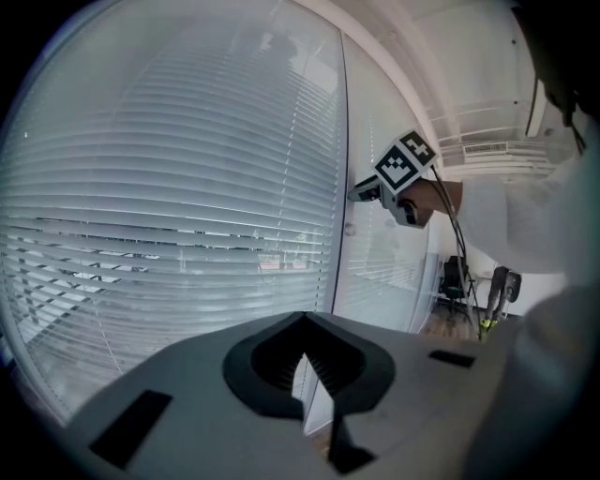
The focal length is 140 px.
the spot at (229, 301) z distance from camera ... 24 cm
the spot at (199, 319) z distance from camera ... 21 cm
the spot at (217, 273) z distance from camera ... 23 cm
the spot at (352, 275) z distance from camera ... 43 cm
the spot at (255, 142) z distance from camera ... 24 cm
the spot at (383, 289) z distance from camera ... 57 cm
